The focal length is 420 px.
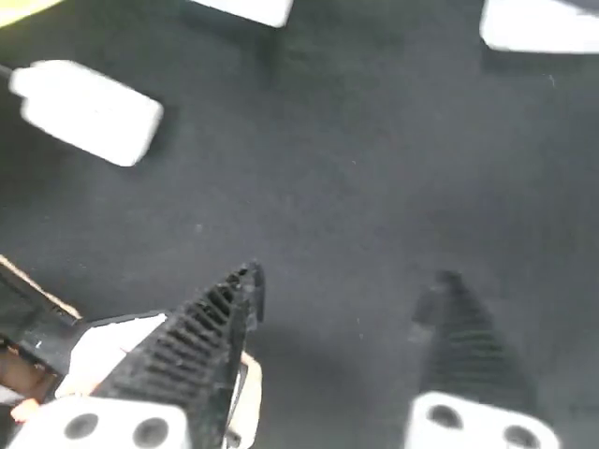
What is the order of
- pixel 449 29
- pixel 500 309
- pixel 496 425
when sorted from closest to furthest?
pixel 496 425
pixel 449 29
pixel 500 309

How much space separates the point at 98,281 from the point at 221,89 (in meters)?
0.128

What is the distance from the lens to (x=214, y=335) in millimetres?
98

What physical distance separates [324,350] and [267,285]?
0.058 meters

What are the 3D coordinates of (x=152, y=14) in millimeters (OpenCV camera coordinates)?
(-61, -88, 183)

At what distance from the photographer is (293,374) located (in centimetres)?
26.8

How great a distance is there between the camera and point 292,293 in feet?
0.797

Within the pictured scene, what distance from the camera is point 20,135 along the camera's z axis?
0.203 meters

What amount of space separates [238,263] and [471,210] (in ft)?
0.418

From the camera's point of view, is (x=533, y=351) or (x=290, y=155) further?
(x=533, y=351)

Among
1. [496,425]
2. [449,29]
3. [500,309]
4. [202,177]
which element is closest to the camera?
[496,425]

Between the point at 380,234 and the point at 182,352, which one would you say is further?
the point at 380,234

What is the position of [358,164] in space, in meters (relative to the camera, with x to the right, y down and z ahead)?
(0.032, -0.027, 0.212)

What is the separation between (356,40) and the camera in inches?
7.45

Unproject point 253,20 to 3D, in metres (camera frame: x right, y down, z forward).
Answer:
(-0.018, -0.086, 0.185)

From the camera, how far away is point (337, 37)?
18.9cm

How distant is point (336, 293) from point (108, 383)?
0.172 m

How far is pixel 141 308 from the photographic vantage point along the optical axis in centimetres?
24.6

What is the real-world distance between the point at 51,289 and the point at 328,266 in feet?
0.513

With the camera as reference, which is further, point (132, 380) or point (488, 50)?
point (488, 50)

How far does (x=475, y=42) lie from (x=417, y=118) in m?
0.040

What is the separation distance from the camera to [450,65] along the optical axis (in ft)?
0.637

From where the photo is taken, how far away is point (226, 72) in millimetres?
193
